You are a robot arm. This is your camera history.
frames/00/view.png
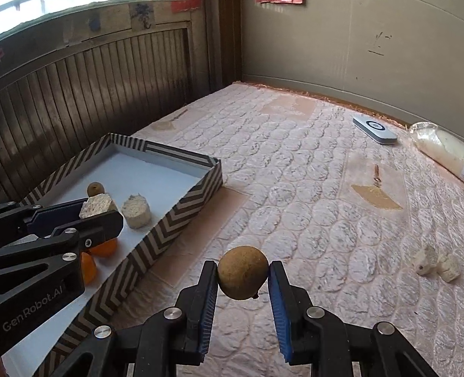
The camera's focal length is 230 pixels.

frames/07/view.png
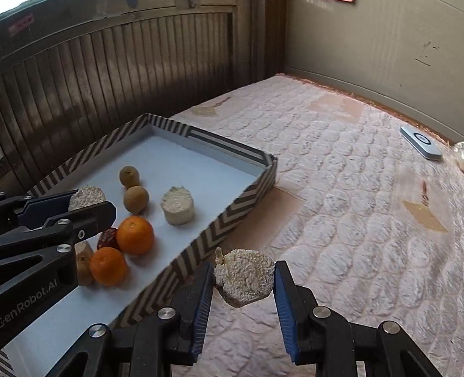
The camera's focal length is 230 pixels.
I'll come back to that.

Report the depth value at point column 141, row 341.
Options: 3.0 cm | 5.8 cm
5.8 cm
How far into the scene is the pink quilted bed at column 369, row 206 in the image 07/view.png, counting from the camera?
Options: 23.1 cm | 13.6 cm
23.1 cm
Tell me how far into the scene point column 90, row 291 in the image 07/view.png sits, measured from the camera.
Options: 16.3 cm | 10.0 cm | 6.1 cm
16.3 cm
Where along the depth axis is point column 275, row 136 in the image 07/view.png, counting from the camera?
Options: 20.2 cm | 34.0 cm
34.0 cm
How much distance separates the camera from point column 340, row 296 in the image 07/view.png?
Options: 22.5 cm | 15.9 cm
15.9 cm
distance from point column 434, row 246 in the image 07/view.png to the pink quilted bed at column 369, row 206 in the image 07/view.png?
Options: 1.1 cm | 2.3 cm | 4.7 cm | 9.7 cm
9.7 cm
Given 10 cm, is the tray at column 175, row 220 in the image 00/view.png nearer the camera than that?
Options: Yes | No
No
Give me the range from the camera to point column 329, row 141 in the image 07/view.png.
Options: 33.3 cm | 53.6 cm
33.3 cm
